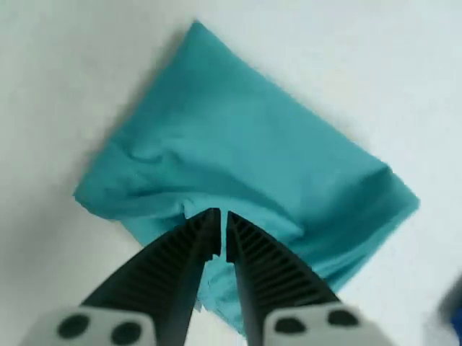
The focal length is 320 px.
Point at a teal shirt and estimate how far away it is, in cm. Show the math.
Pixel: (238, 159)
Endpoints: (134, 108), (352, 275)
Size in the image = √((352 - 134)² + (275 - 108)²) = 275 px
Physical size ≈ 17.8 cm
Depth = focal length · physical size / size in the image = 320 · 17.8 / 275 = 20.7 cm
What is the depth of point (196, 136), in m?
0.21
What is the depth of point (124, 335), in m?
0.07
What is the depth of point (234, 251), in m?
0.12
